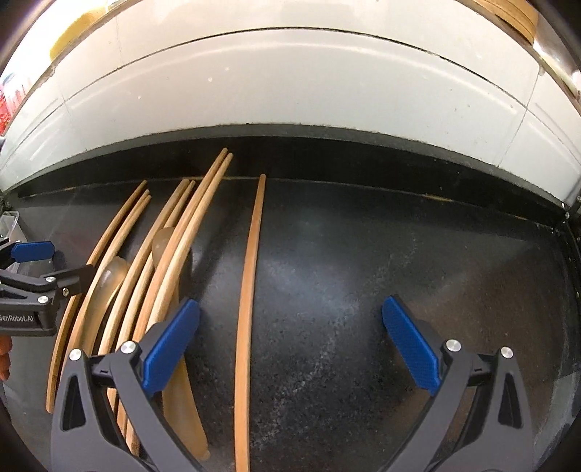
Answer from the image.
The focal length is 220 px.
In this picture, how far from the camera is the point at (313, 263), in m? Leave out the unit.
0.131
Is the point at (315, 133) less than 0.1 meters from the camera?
No.
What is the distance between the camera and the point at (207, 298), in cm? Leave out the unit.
11.9
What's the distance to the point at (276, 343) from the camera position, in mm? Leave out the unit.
105
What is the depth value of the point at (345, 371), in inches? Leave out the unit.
3.8
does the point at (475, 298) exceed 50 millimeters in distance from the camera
Yes.
